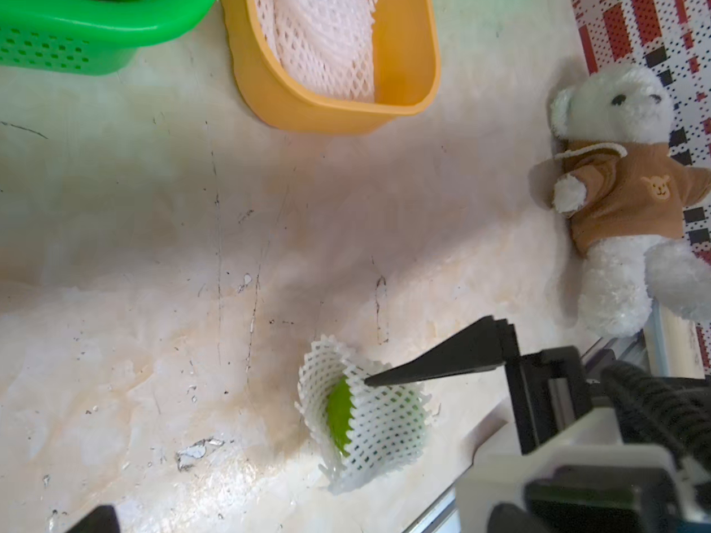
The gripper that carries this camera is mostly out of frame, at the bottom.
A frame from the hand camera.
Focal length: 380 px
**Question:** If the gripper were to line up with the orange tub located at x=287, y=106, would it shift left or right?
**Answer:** That's left.

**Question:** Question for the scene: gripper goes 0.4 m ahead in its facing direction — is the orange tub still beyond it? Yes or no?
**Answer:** No.

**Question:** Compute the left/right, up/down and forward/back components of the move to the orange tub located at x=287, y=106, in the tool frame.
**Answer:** You'd move 0.010 m left, 0.087 m up and 0.233 m forward.

